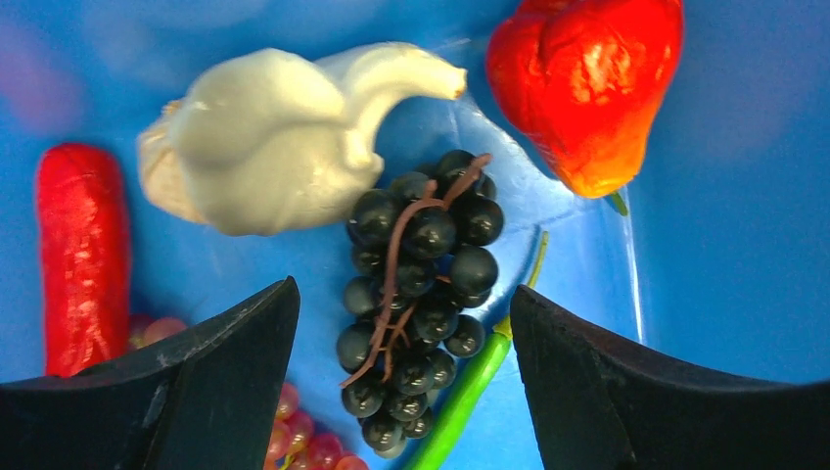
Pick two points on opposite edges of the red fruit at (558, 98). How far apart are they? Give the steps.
Physical size ~ 5.0 cm
Edge pixels: (495, 98), (663, 98)
Apparent size = 663 - 495 = 168 px
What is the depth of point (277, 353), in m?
0.128
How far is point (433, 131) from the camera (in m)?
0.177
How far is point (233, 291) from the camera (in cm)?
20.3
